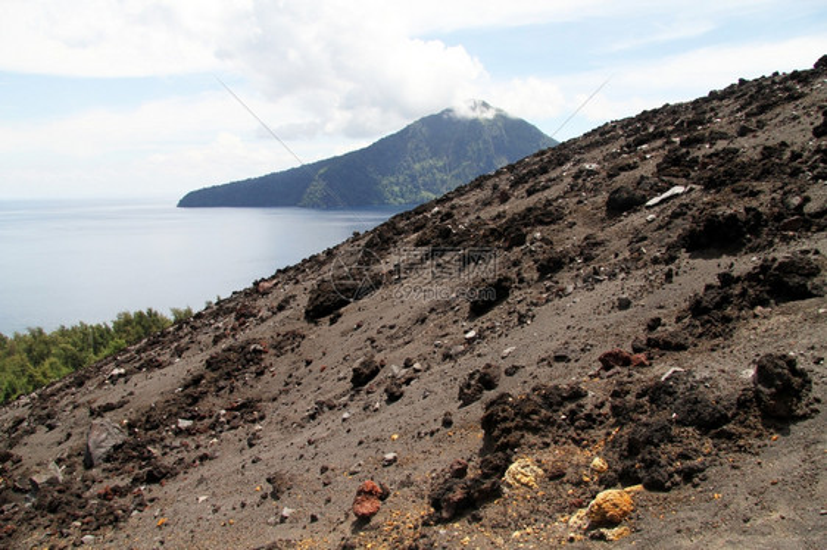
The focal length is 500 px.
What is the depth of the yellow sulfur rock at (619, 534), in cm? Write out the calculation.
Edges: (605, 537), (631, 529)
Physical span ≈ 25.0 cm
Span in pixels = √((631 − 605)² + (537 − 529)²) = 27 px
Distance = focal length × physical span / span in pixels = 500 × 25.0 / 27 = 463.0 cm
